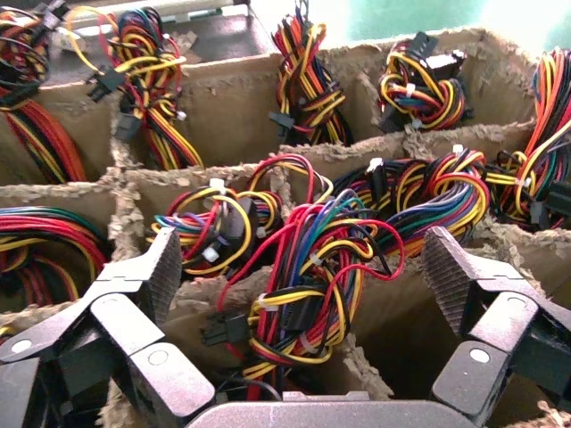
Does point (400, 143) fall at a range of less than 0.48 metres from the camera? yes
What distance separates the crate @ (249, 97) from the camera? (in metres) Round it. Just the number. 0.29
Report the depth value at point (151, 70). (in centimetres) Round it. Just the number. 23
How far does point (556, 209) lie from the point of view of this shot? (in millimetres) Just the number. 224
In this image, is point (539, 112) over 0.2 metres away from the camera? yes
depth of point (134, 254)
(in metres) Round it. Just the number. 0.20
